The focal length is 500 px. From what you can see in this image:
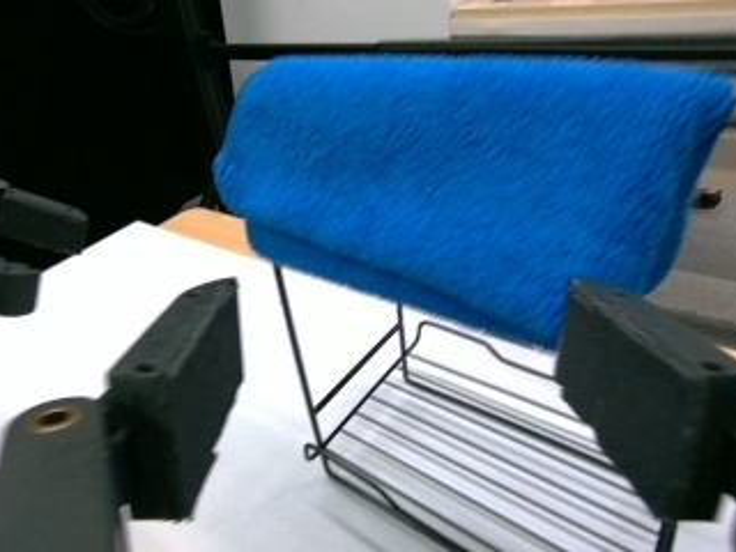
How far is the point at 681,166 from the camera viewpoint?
11.7 centimetres

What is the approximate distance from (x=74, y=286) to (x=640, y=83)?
2.106ft

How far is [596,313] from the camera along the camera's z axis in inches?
3.24

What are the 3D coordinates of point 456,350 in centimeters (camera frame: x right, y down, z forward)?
(7.8, 6.6, 44.5)

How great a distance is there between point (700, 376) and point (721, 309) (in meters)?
1.592

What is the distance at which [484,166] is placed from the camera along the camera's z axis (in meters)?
0.142

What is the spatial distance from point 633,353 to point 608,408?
12 millimetres

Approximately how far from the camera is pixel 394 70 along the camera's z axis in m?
0.160

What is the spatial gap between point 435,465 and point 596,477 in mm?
105

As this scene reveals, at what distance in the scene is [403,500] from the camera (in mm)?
334

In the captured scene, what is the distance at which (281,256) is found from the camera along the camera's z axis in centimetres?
19.2

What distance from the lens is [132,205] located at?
5.442 feet

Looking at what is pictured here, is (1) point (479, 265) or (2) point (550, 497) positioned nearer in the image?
(1) point (479, 265)

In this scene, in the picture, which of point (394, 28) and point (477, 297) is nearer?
point (477, 297)

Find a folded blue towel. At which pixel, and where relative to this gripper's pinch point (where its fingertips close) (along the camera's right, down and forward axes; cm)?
(465, 173), offset (2.2, -3.6, 3.2)

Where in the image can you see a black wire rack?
[465,449]

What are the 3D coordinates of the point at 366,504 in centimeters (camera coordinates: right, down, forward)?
(-0.1, 15.3, 33.3)

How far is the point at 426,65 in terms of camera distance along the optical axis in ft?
0.515

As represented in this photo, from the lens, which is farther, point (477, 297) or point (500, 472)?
point (500, 472)
